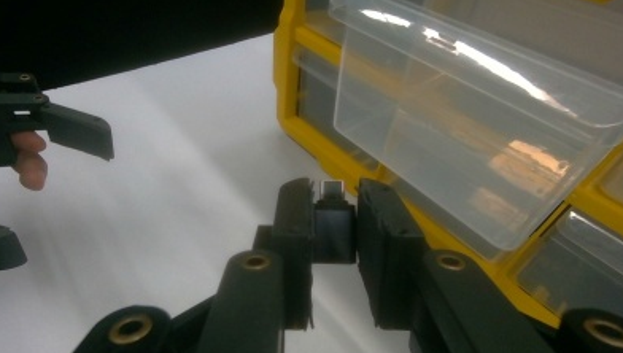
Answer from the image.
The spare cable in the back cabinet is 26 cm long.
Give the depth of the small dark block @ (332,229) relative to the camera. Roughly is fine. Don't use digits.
Nine centimetres.
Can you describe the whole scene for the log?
A black gripper is holding a small dark block-like object above a white surface. On the right is a yellow-framed organizer with clear plastic drawers, one of them pulled out. At the left edge, a few fingertips show next to another dark gripper-like part.
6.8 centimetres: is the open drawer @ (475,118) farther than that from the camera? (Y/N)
Y.
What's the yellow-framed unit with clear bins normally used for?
Storing and sorting small items
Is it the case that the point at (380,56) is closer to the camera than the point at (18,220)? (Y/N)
Y.
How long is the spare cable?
26 cm
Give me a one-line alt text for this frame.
A dark gripper holds a small dark object over a white surface beside a yellow-framed organizer with clear drawers.
